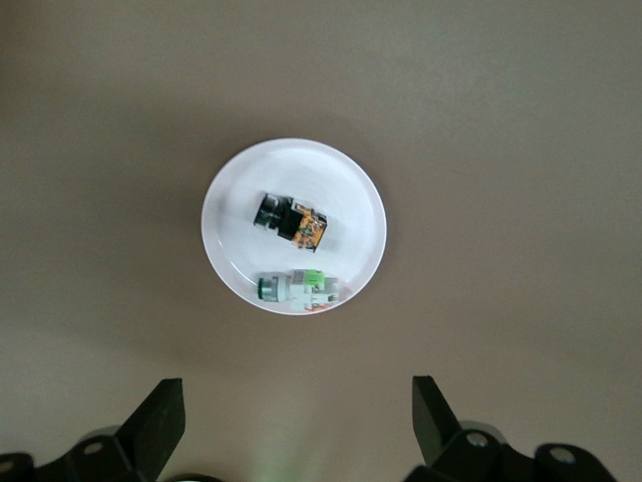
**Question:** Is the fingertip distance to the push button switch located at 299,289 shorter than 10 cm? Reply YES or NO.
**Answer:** NO

